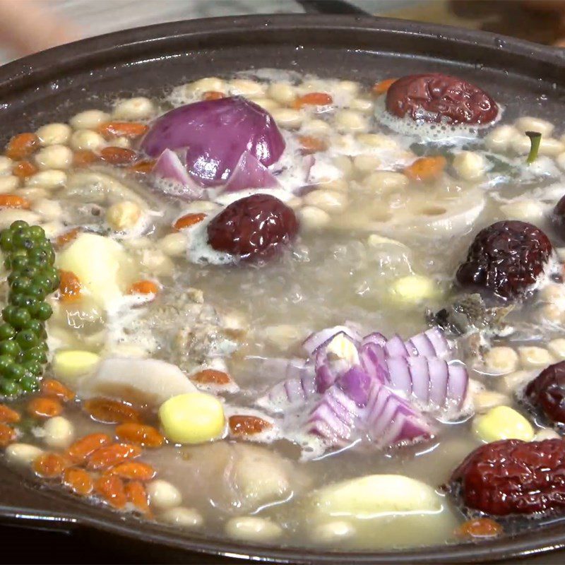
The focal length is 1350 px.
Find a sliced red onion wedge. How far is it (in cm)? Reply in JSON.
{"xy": [216, 138], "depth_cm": 46.1}
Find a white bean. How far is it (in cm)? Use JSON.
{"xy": [253, 529], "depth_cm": 34.8}
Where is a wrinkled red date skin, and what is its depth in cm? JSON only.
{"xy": [440, 99], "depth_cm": 49.3}
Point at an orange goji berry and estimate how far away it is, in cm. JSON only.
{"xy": [111, 411], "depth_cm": 38.1}
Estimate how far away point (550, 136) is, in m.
0.499
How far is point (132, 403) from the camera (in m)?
0.383
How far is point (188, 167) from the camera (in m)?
0.462
